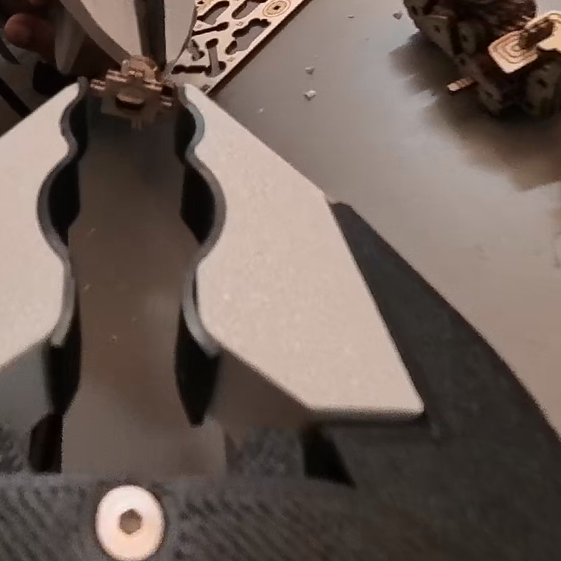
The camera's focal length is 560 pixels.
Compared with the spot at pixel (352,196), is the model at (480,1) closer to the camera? yes
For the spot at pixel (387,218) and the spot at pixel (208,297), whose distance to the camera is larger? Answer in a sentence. When the spot at pixel (387,218) and the spot at pixel (208,297) are compared by camera distance, the farther is the spot at pixel (387,218).
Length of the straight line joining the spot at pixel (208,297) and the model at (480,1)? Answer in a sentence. distance from the spot at pixel (208,297) to the model at (480,1) is roughly 0.15 meters
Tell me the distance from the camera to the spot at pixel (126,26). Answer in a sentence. The camera is separated from the spot at pixel (126,26) by 0.15 meters.
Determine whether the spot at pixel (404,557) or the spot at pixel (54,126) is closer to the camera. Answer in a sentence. Comparing the spot at pixel (404,557) with the spot at pixel (54,126), the nearer to the camera is the spot at pixel (404,557).
